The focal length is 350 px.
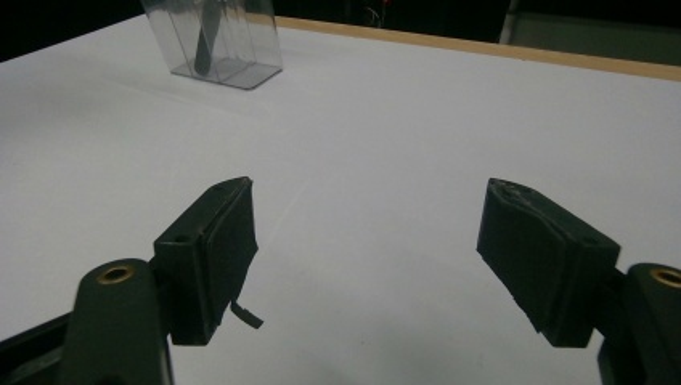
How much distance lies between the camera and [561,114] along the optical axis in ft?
0.90

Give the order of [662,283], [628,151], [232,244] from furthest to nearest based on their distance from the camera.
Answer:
[628,151] > [232,244] > [662,283]

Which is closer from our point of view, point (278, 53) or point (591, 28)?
point (278, 53)

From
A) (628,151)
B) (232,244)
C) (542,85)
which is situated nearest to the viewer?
(232,244)

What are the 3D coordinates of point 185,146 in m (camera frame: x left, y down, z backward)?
(0.124, -0.038, -0.281)

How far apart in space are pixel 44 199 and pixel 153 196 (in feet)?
0.27

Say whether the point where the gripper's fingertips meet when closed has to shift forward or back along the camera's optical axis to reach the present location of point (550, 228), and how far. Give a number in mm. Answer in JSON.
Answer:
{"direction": "back", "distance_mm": 34}

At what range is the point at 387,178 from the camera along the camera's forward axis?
23.4cm

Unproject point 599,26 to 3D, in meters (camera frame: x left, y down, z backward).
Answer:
(-0.965, -0.620, -1.279)

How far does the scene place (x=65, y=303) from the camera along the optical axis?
0.18 metres

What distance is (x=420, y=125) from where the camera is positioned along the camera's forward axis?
0.915 ft

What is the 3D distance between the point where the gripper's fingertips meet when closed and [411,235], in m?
0.09

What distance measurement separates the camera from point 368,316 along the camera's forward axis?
0.16 metres

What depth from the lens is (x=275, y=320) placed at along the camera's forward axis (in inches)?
6.47

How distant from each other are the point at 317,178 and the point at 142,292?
7.16 inches

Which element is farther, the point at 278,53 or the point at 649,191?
the point at 278,53

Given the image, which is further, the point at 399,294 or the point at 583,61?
the point at 583,61

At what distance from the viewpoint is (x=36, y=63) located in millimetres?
439

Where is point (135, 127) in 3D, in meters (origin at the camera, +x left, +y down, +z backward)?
(0.182, -0.059, -0.310)

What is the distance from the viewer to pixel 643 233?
18.4 centimetres

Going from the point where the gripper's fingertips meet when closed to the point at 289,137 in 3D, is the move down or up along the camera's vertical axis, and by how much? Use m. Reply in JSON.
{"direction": "up", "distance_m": 0.054}

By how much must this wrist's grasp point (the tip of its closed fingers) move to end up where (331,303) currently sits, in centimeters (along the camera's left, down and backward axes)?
(1.3, 4.5, -5.6)

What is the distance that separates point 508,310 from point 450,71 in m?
0.26

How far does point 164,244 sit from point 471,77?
0.34 meters

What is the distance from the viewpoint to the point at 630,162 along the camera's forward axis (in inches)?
8.90

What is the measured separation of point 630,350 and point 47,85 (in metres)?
0.52

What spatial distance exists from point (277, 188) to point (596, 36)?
62.22 inches
